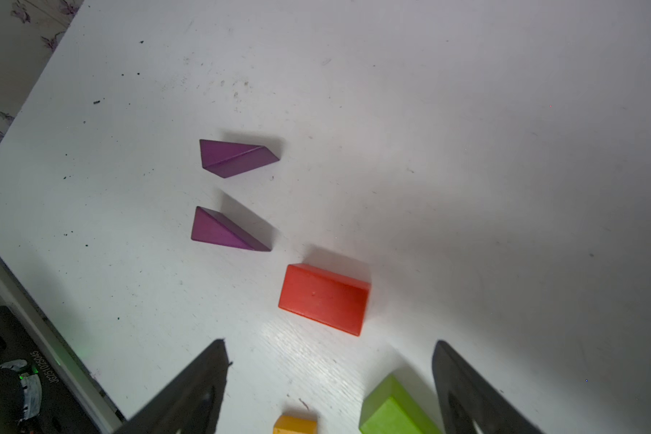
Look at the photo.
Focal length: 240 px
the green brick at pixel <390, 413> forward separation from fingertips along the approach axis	18 mm
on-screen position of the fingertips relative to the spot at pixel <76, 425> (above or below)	Above
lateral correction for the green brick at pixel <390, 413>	Right
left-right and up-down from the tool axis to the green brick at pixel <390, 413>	Right by 39 mm; down by 75 mm
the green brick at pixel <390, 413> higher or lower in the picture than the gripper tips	Lower
